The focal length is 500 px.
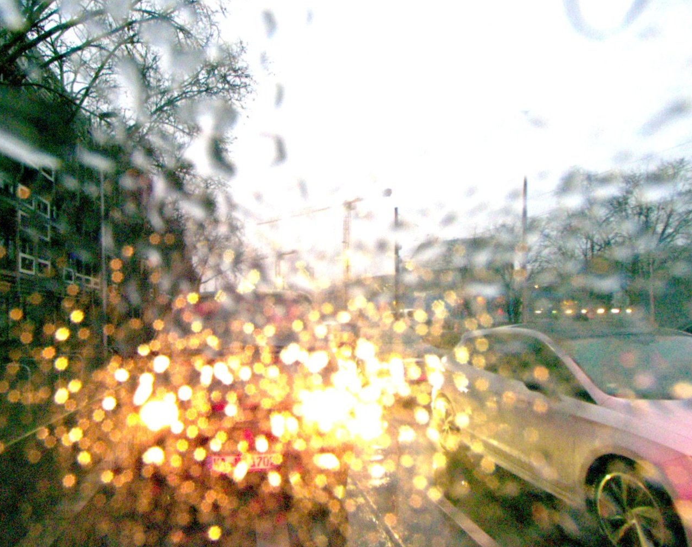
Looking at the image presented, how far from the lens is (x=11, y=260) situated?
2680cm

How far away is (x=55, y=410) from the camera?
873cm

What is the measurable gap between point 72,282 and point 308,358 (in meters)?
35.3

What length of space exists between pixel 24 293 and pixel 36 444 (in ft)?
87.8

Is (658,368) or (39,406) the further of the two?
(39,406)

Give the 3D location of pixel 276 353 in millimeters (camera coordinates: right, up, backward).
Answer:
(-750, -845, -5074)

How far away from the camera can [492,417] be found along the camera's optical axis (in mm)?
4683

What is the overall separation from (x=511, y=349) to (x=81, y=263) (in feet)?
141

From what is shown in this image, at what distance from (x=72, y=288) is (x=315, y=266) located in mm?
37160

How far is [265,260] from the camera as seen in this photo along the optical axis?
63.3 m

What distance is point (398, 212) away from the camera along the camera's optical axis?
39744mm

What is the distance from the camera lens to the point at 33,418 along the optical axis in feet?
25.9

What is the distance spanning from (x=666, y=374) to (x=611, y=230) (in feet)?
211

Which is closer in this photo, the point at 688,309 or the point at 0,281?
the point at 0,281

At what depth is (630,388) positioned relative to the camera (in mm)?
4798

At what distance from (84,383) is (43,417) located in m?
5.28

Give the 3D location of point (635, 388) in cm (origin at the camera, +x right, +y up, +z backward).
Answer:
(247, -105, -479)

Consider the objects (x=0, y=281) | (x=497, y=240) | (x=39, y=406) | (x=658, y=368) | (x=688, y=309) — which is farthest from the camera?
(x=497, y=240)

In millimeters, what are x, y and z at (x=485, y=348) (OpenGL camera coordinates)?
(1381, -812, -5430)

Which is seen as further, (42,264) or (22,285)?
(42,264)

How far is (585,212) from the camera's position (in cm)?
6006

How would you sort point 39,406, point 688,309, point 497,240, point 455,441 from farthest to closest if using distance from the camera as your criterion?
point 497,240
point 688,309
point 39,406
point 455,441

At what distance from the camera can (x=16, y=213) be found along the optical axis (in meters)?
26.0
